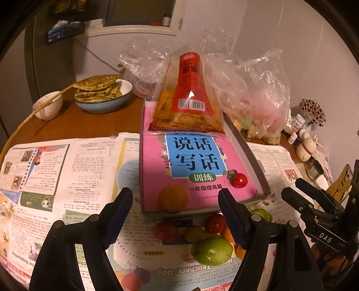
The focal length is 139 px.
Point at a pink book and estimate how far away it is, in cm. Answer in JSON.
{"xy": [195, 161], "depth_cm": 26.2}
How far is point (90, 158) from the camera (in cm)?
23.0
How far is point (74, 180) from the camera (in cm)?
19.1
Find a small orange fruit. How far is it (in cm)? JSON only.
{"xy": [172, 199], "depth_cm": 16.3}
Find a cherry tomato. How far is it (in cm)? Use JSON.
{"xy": [239, 180], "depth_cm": 22.2}
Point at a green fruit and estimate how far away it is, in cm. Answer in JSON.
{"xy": [213, 251], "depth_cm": 13.3}
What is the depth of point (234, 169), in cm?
26.7
